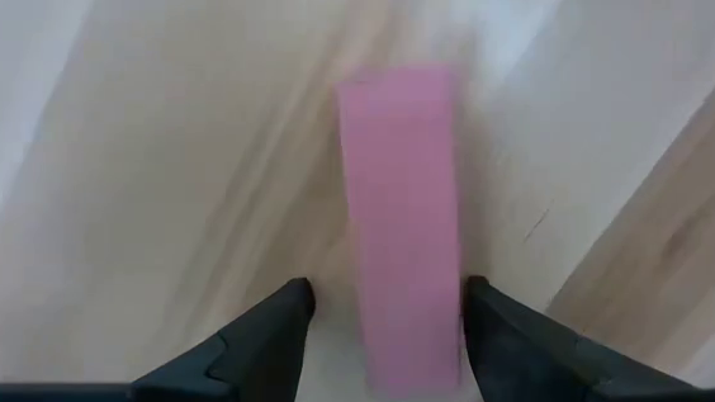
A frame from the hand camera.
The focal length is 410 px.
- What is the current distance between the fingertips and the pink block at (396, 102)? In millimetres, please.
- 53 millimetres
